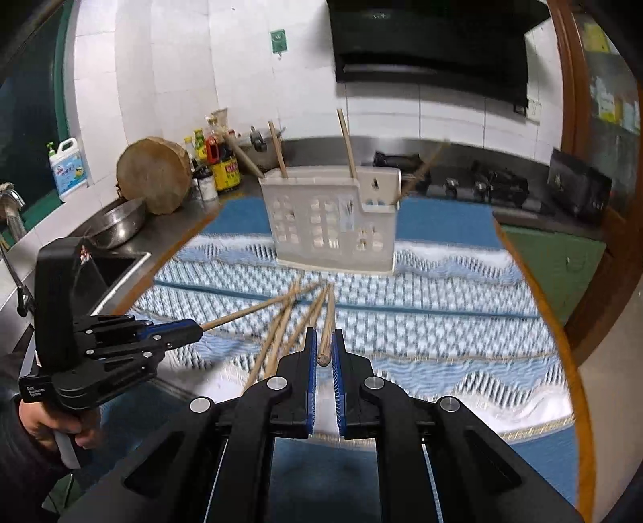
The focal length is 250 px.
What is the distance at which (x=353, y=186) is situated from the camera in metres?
0.284

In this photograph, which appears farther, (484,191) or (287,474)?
(484,191)

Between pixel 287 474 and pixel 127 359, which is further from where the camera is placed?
pixel 287 474

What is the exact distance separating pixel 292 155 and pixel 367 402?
3.933 feet

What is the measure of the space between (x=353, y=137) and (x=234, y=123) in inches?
24.01

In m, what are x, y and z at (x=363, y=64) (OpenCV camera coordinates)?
(0.180, -0.874, 0.748)

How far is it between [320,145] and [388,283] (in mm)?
935

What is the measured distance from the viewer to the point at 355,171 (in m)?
0.326

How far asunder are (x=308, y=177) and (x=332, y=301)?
19.0cm

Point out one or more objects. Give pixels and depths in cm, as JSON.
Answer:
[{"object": "metal bowl", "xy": [121, 225], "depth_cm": 59.2}, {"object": "steel counter", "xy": [173, 229], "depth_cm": 64.5}, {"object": "round wooden chopping block", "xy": [155, 175], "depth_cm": 67.6}]

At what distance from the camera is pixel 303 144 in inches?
41.48

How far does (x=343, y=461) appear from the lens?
0.173m

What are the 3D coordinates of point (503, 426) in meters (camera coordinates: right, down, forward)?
(0.185, 0.154, 0.161)

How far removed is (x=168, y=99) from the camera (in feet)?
2.174

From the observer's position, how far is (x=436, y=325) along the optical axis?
0.911ft

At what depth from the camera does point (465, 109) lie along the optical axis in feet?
2.594

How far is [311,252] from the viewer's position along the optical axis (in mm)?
371
